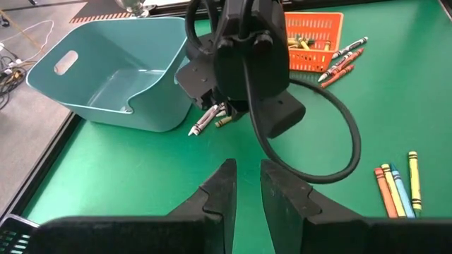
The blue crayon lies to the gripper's right.
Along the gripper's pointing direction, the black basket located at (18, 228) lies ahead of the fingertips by 153 millimetres.
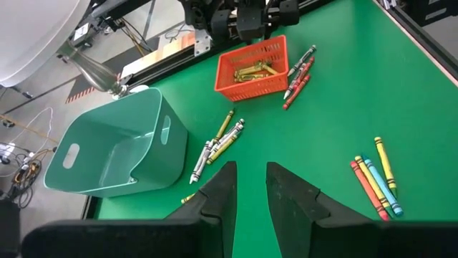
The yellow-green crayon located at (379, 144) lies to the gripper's right.
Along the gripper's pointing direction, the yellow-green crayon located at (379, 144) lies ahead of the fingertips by 211 millimetres.
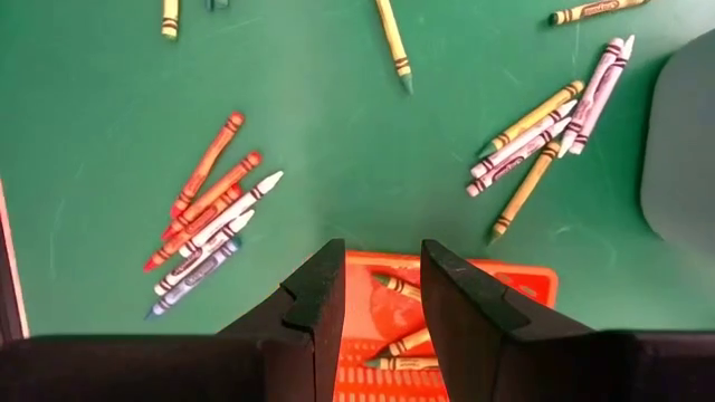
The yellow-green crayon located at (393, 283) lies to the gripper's right.
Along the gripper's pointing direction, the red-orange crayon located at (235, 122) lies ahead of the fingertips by 157 millimetres.
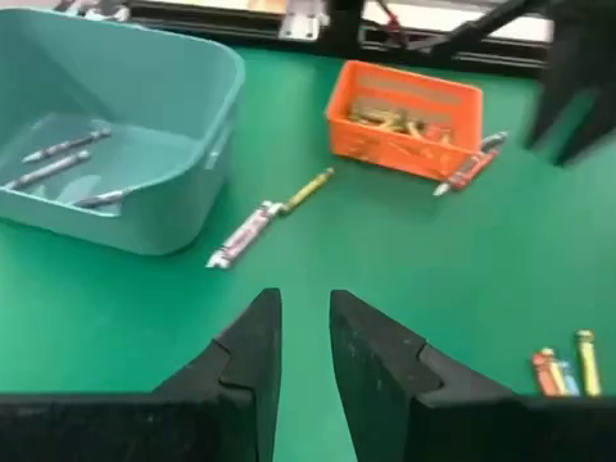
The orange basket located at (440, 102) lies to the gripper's right.
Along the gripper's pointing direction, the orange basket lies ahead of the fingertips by 404 millimetres.
